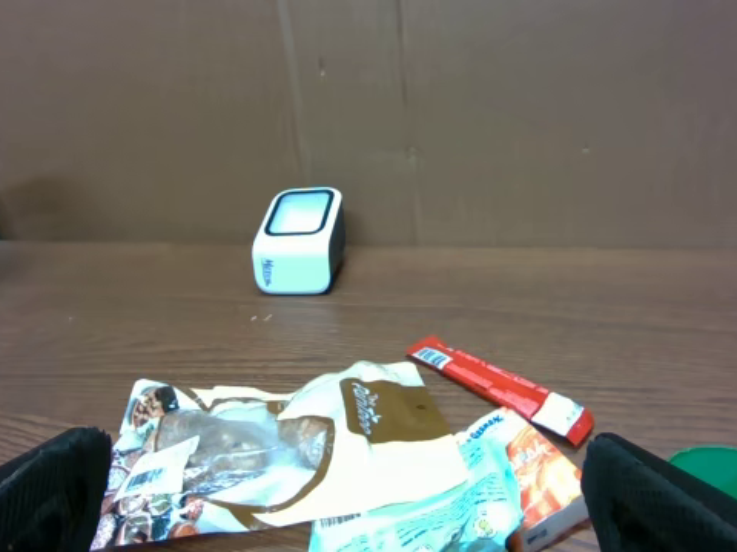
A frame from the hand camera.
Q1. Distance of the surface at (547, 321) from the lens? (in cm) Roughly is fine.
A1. About 47 centimetres.

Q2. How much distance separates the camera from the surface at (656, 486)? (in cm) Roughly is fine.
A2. About 7 centimetres.

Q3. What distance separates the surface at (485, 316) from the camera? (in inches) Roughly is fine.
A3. About 19 inches.

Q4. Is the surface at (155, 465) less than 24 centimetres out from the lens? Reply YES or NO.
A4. NO.

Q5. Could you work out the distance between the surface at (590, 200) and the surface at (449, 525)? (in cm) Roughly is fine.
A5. About 45 centimetres.

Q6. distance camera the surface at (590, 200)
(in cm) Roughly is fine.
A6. About 58 centimetres.

